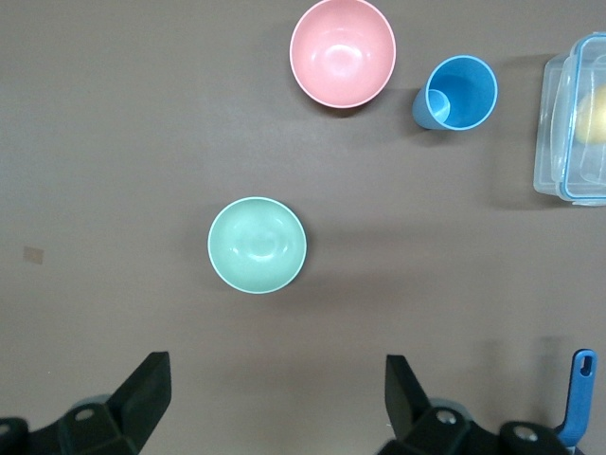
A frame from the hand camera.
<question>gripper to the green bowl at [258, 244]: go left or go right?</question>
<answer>left</answer>
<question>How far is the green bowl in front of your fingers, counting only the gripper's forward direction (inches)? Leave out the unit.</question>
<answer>15.2</answer>
